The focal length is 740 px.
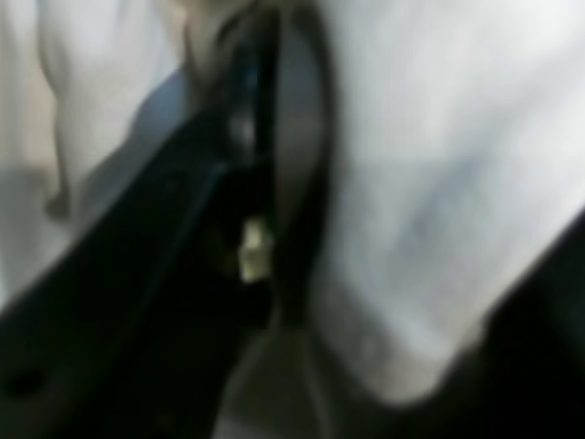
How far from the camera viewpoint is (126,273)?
75 millimetres

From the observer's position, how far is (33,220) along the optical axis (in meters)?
0.162

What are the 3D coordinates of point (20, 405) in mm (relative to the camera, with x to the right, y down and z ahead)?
(-20, 13, 59)

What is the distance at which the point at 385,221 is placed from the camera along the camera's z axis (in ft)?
0.293

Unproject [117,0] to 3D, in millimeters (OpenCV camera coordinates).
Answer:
(-32, -40, 135)

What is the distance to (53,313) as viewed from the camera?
0.070 metres

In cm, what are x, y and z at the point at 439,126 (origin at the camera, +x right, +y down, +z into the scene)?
(1.8, -1.1, 8.8)

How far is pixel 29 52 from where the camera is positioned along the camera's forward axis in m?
0.149

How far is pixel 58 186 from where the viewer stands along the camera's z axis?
0.157 meters

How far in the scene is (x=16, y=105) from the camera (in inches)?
6.05

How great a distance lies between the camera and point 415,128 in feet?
0.291

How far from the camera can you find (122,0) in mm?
135
